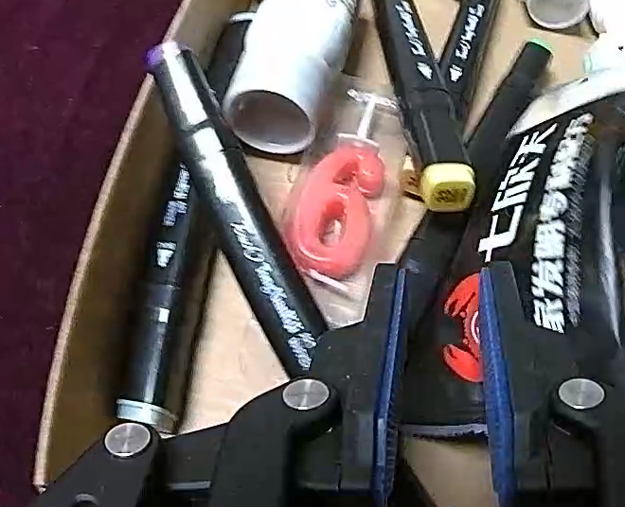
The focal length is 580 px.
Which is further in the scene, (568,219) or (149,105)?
(149,105)

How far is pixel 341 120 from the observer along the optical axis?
0.174 metres

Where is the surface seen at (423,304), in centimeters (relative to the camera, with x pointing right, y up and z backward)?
(2.6, -1.2, -13.7)

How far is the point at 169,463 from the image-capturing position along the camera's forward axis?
77 mm

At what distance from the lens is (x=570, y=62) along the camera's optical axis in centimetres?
21.6

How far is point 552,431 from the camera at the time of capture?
0.073 m

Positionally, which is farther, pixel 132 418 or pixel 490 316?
pixel 132 418

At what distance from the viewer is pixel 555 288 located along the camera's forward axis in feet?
0.356

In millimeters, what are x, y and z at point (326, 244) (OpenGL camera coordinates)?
(4, 2, -158)

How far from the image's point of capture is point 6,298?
15.1 centimetres

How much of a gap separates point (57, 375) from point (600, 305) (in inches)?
4.40

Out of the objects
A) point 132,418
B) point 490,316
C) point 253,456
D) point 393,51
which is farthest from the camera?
point 393,51

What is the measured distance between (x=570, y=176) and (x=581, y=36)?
0.148 m

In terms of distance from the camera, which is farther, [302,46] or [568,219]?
[302,46]

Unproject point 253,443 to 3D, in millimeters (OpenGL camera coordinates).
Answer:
(-9, -26, -75)

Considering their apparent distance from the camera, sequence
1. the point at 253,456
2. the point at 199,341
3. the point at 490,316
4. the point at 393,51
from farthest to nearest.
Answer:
the point at 393,51
the point at 199,341
the point at 490,316
the point at 253,456

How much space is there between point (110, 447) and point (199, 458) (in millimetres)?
13

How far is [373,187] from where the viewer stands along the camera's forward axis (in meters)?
0.165

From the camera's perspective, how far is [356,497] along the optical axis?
7.1 centimetres

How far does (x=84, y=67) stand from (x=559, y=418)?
0.189 meters

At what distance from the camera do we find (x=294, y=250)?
0.513 ft

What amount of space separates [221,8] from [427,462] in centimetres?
16.0
